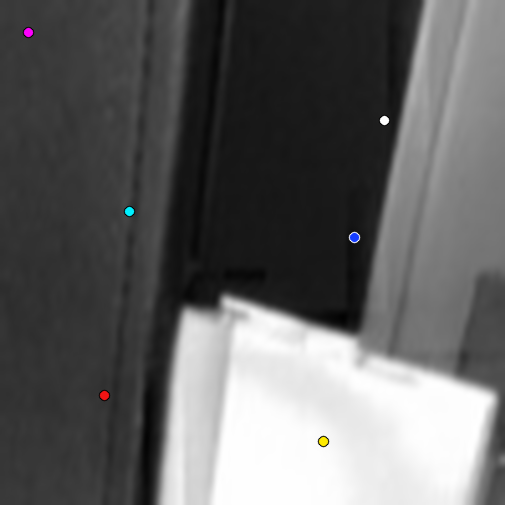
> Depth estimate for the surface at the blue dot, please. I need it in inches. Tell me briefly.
I'd estimate 4.7 inches.
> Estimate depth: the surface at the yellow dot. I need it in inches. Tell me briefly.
That's 3.3 inches.
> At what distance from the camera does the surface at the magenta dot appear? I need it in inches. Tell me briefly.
I'd estimate 4.3 inches.
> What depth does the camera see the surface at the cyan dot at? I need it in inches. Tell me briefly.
Close to 3.9 inches.
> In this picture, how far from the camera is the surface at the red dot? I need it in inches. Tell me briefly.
Roughly 4.2 inches.
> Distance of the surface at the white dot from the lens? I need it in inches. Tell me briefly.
Approximately 4.6 inches.
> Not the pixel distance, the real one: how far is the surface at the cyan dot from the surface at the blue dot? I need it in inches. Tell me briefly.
I get 1.5 inches.
